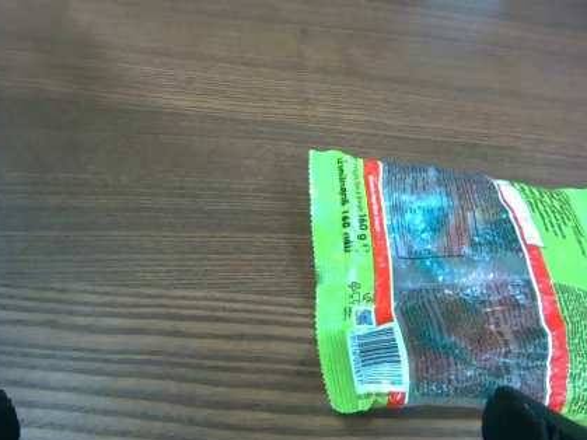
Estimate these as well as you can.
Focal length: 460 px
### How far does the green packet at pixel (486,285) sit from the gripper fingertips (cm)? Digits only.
16

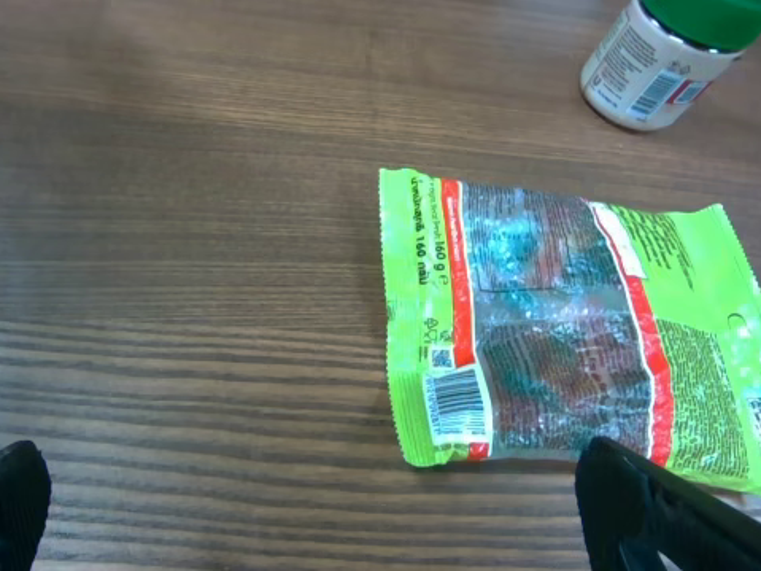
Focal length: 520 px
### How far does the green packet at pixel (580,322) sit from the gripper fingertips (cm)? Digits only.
16

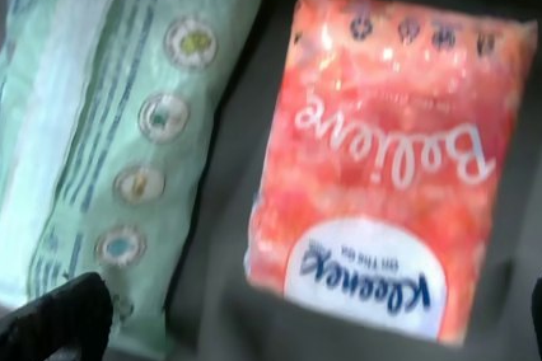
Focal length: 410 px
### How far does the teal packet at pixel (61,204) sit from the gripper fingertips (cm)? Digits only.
7

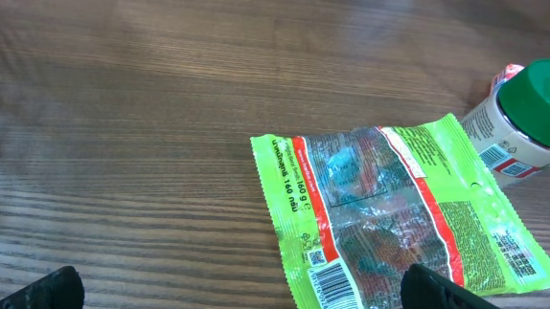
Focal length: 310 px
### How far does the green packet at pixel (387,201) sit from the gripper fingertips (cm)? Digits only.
15

